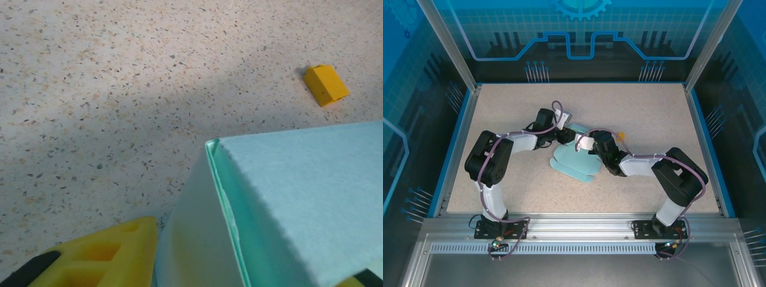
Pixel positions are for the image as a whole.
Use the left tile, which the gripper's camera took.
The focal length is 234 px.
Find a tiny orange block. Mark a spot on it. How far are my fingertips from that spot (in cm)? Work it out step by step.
Where the fingertips would meet: pixel (194, 228), depth: about 9.3 cm
Tiny orange block: pixel (325, 85), depth: about 23.1 cm
Ahead = object depth - fingertip depth = 23.1 - 9.3 = 13.8 cm
Right of the fingertips: about 13.3 cm
Down from the fingertips: about -9.2 cm
Distance = sqrt(ahead^2 + right^2 + down^2) = sqrt(13.8^2 + 13.3^2 + (-9.2)^2) = 21.3 cm
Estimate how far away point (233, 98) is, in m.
0.202
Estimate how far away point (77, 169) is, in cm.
13.8
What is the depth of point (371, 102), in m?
0.278
